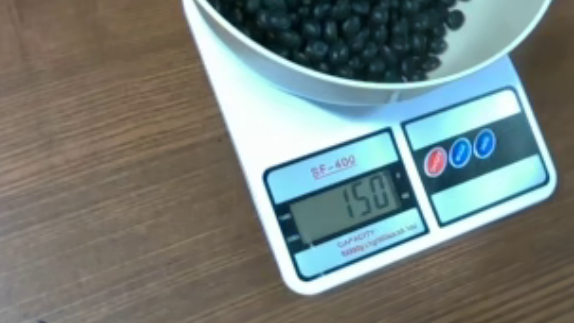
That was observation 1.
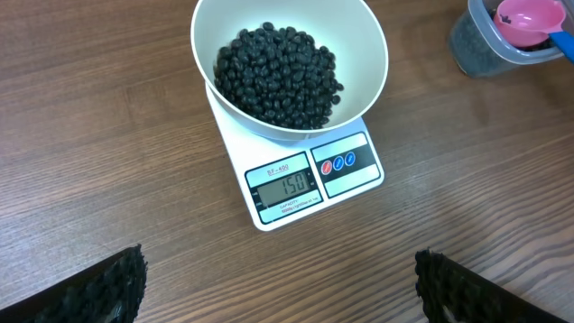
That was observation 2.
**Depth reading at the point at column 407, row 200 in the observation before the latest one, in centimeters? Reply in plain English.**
The point at column 407, row 200 in the observation before the latest one is at a depth of 29.6 cm.

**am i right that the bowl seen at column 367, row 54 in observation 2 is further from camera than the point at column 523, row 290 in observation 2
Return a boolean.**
false

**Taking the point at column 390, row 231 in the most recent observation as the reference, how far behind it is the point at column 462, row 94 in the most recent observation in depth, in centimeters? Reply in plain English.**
Compared with the point at column 390, row 231 in the most recent observation, the point at column 462, row 94 in the most recent observation is farther from the lens by 7.4 cm.

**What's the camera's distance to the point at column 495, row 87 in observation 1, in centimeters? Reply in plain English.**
The depth of the point at column 495, row 87 in observation 1 is 31.0 cm.

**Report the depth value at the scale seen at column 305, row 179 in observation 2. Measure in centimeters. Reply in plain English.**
The scale seen at column 305, row 179 in observation 2 has a depth from the camera of 29.9 cm.

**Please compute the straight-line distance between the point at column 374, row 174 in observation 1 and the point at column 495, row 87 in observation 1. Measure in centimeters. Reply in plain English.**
Going straight from the point at column 374, row 174 in observation 1 to the point at column 495, row 87 in observation 1 covers 8.1 cm.

